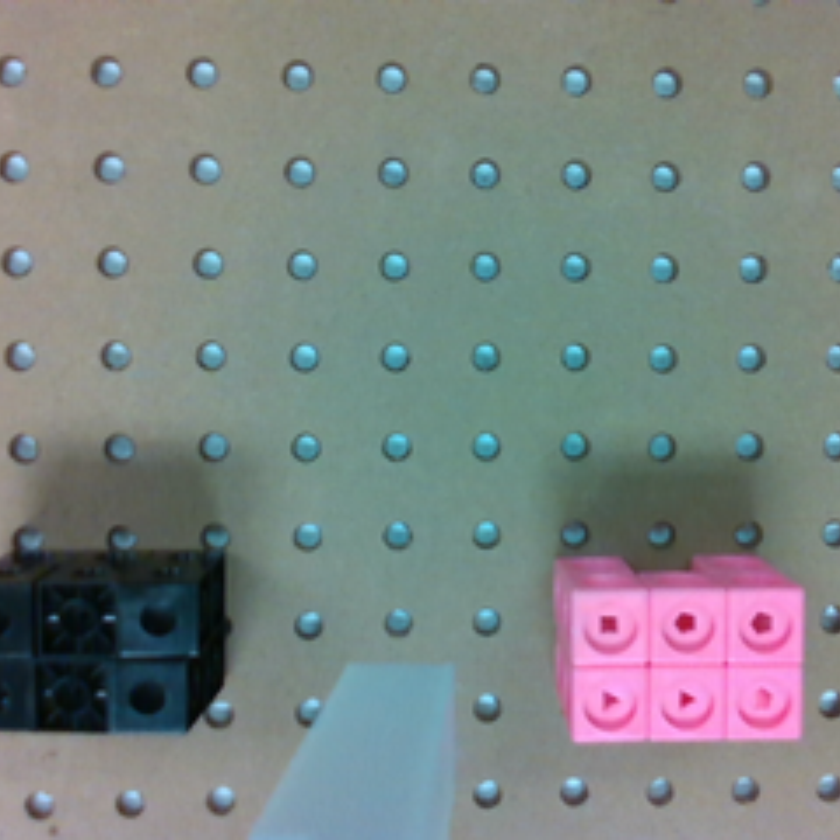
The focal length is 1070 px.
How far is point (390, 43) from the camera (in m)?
0.29
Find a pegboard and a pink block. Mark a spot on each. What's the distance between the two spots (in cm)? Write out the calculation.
Pegboard: at (407, 302), depth ≈ 29.9 cm
Pink block: at (684, 694), depth ≈ 27.4 cm
Difference across the image ≈ 12.6 cm
Depth difference = 29.9 − 27.4 = 2.5 cm
Distance = √(difference across the image² + depth difference²) = √(12.6² + 2.5²) = 12.8 cm
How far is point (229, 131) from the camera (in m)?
0.29
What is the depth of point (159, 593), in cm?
26.5
